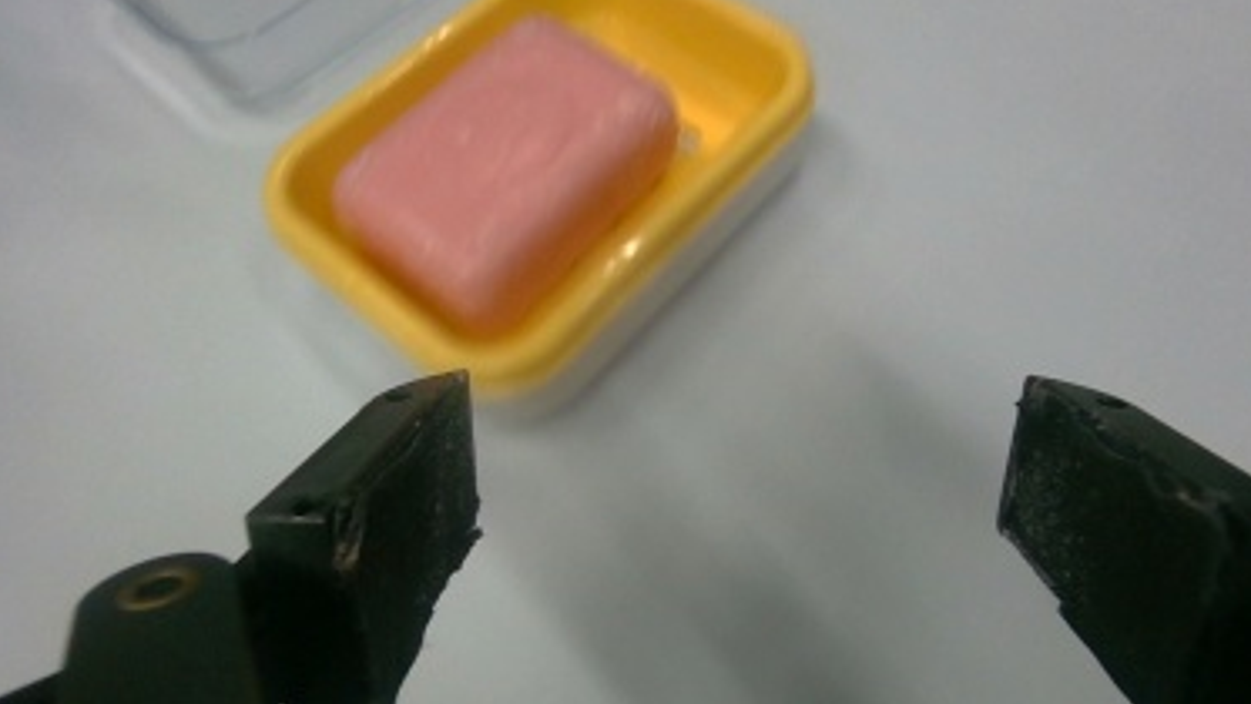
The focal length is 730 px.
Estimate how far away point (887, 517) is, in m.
0.178
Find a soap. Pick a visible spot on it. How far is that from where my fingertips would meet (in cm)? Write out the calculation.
Where the fingertips would meet: at (723, 427), depth: about 11.2 cm
Soap: at (501, 169), depth: about 17.0 cm
Forward = object depth - fingertip depth = 17.0 - 11.2 = 5.8 cm
Right of the fingertips: about -4.7 cm
Down from the fingertips: about -5.7 cm
Total distance = sqrt(forward^2 + right^2 + down^2) = sqrt(5.8^2 + (-4.7)^2 + (-5.7)^2) = 9.4 cm
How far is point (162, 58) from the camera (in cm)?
24.2
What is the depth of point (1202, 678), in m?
0.067
